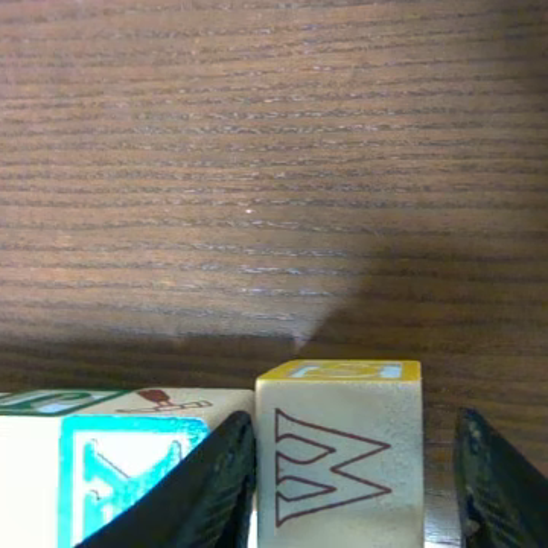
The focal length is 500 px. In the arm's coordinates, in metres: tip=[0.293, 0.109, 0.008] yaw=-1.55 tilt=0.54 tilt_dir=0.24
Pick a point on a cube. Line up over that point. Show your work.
Cube: at (338, 405)
Going straight down, the gripper lands at: (344, 453)
Gap right in the image ~ 0.000 m
Gap up in the image ~ 0.011 m
Image right, in the arm's axes = (cos(yaw), sin(yaw)) = (cos(-1.55), sin(-1.55)) = (0.021, -1.000)
Image up, in the arm's axes = (-sin(yaw), cos(yaw)) = (1.000, 0.021)
Move = gap right * image right + gap up * image up = 0.000 * (0.021, -1.000) + 0.011 * (1.000, 0.021) = (0.011, 0.000) m
Target = tip + move = (0.293, 0.109) + (0.011, 0.000) = (0.304, 0.109) m
Length of the move = sqrt(0.011**2 + 0.000**2) = 0.011 m
Lined up before moving (within 0.02 m)? 0.011 < 0.02, so yes
